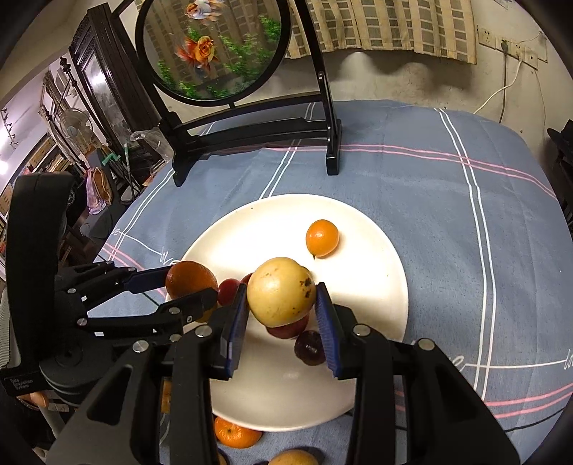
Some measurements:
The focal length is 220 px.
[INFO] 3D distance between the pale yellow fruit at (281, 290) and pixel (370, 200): 21.9 cm
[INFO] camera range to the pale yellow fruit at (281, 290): 9.8 cm
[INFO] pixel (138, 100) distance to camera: 102.0 cm
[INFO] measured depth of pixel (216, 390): 16.7 cm
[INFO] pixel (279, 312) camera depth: 9.7 cm
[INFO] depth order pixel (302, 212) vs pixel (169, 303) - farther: pixel (302, 212)
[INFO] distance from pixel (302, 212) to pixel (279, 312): 17.8 cm
